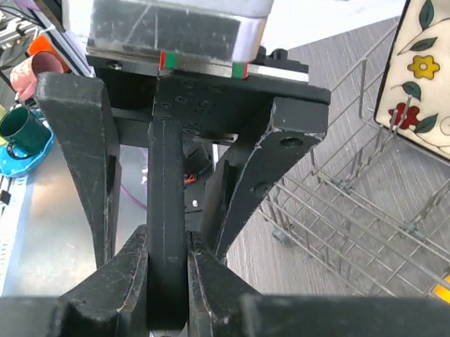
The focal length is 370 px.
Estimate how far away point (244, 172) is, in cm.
14.6
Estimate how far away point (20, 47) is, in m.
1.266
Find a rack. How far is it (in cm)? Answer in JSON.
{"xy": [343, 211], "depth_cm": 54.0}
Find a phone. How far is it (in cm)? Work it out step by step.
Pixel: (166, 183)
Opposite edges: (165, 117), (168, 335)
Apparent size = √((168 - 165)² + (335 - 117)²) = 218 px
True size ≈ 7.5 cm
Depth = focal length × true size / apparent size = 370 × 7.5 / 218 = 12.7 cm
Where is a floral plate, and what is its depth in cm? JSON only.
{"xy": [436, 62], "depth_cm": 42.4}
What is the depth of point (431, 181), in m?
0.522
